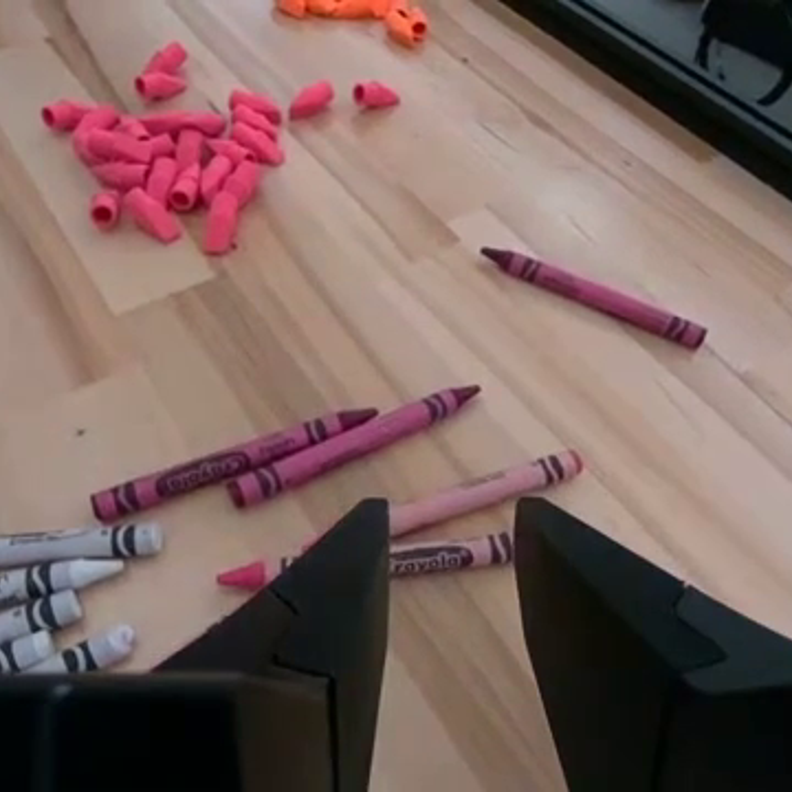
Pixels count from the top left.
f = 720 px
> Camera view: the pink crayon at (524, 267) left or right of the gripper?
Should be right.
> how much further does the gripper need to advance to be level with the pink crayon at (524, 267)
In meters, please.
0.187m in the pointing direction.
